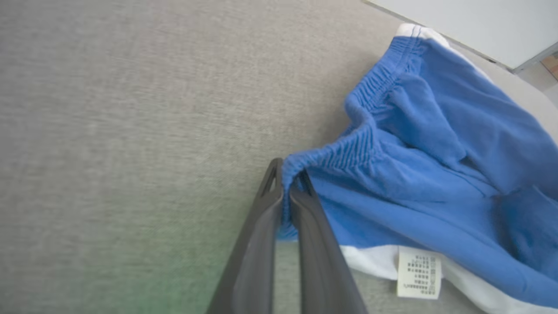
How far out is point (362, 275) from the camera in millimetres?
119

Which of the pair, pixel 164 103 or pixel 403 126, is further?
pixel 403 126

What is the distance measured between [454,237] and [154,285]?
155 mm

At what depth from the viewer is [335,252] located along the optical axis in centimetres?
6.1

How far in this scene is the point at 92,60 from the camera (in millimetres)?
113

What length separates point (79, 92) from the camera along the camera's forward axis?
0.105 metres

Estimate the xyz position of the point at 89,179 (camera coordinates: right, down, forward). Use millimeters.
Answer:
(-85, 14, 93)

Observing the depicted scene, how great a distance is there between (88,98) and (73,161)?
34 mm

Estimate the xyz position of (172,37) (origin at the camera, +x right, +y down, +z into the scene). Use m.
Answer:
(-0.068, -0.072, 0.136)

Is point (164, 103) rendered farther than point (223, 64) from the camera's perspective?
No

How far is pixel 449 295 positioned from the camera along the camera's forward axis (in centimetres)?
13.0

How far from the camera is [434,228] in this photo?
117 mm

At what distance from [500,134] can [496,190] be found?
0.135 ft

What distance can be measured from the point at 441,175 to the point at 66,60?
234 millimetres

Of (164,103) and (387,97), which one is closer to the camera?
(164,103)

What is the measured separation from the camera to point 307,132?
0.140 metres

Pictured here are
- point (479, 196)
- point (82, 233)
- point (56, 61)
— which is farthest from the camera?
point (479, 196)

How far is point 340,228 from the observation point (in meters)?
0.118

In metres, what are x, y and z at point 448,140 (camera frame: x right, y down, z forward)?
(0.117, -0.005, 0.143)

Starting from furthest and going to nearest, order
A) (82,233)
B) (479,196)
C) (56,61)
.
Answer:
(479,196) → (56,61) → (82,233)

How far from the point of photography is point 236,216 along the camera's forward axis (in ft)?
0.351

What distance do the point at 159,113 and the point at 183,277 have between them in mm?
82
